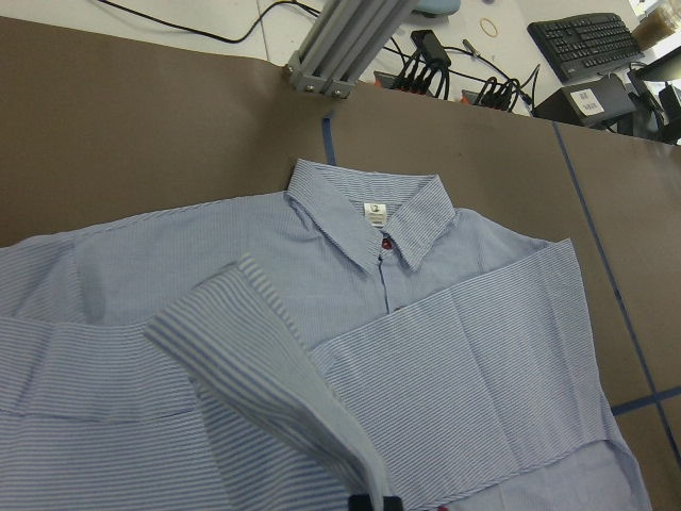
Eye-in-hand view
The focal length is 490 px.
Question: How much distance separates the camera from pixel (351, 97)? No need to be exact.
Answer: 21 inches

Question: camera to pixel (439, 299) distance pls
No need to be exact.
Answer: 19 inches

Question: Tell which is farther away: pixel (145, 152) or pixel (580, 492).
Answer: pixel (580, 492)

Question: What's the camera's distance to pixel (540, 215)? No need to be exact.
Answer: 25 inches

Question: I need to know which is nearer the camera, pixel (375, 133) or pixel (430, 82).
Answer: pixel (375, 133)

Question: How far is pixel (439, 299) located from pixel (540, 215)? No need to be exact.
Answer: 9 inches

